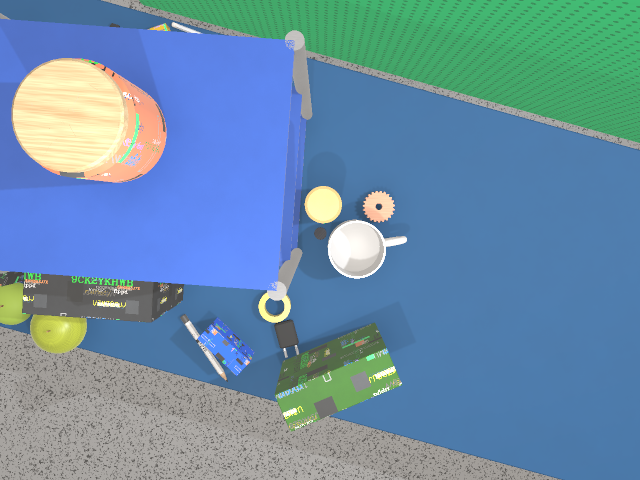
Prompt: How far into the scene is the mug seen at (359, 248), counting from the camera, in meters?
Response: 1.165 meters

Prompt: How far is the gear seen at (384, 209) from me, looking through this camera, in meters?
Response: 1.144 meters

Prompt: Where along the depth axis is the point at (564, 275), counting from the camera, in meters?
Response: 1.170 meters

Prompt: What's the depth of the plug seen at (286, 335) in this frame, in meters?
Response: 1.162 meters

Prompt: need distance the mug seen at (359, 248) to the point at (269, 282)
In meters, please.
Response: 0.526 meters

